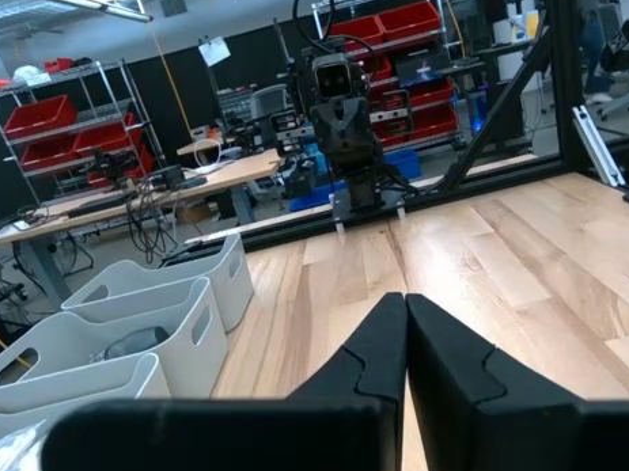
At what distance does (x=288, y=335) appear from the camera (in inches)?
19.05

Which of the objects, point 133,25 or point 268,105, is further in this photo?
point 133,25

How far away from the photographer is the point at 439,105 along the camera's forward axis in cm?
377.8

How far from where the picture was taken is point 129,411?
37 mm

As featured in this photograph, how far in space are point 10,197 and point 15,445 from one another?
5179mm

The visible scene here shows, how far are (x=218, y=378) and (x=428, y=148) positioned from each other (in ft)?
12.283

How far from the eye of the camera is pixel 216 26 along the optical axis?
4391 millimetres

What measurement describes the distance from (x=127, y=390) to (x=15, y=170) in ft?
16.833

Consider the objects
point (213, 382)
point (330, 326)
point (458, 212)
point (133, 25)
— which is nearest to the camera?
point (213, 382)

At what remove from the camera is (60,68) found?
4392mm

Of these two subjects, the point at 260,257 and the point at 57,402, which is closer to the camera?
the point at 57,402

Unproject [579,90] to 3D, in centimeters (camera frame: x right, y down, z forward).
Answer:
(41.9, -23.1, 65.3)

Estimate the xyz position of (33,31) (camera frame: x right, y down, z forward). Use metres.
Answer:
(-2.544, -1.858, 4.325)

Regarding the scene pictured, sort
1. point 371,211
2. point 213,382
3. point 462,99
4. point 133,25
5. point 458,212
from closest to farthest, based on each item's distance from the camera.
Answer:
point 213,382 < point 458,212 < point 371,211 < point 462,99 < point 133,25

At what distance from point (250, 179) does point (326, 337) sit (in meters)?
1.625

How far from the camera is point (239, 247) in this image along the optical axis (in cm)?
58.2

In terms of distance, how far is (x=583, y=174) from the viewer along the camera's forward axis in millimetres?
677

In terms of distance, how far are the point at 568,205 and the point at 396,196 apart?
28.0 centimetres

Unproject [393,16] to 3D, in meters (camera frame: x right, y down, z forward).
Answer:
(0.708, -1.955, 3.885)

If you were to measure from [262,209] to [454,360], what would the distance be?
11.152ft

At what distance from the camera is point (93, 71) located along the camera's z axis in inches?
173.85

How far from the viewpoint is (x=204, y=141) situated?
3850mm

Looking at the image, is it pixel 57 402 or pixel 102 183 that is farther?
pixel 102 183
